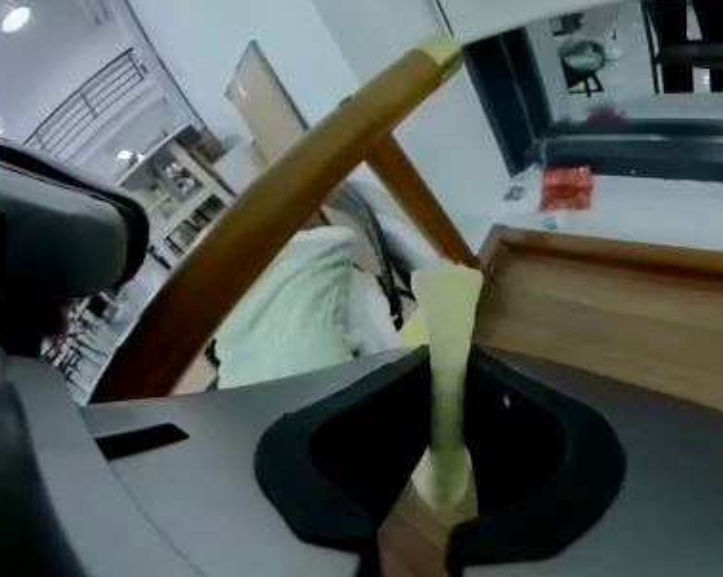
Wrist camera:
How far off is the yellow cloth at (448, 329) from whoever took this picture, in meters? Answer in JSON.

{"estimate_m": 0.103}

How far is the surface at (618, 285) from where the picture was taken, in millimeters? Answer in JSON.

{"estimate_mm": 116}

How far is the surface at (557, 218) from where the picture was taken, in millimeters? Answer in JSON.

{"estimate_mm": 453}

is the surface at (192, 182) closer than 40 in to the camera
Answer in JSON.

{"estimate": false}

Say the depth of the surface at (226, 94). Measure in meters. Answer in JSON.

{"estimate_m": 1.009}

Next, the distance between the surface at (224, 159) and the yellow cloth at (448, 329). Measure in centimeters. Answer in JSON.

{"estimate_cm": 156.7}

